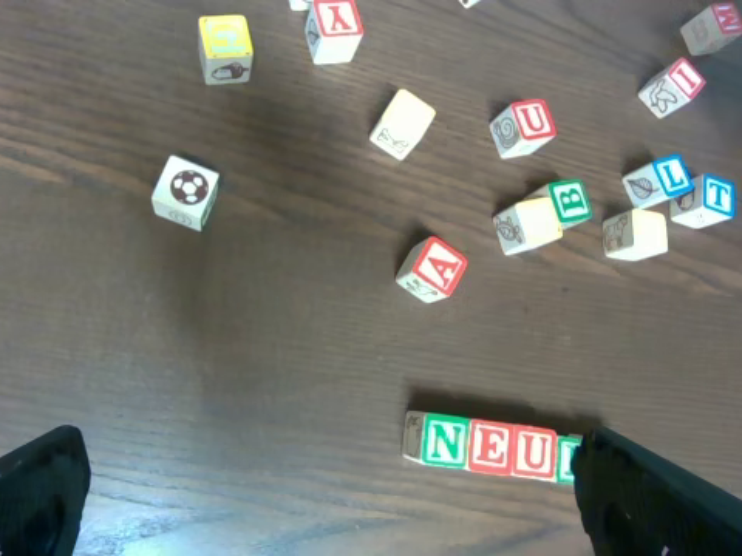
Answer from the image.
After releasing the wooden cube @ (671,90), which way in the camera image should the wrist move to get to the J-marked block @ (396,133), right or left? left
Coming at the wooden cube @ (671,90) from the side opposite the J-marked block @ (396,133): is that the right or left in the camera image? right
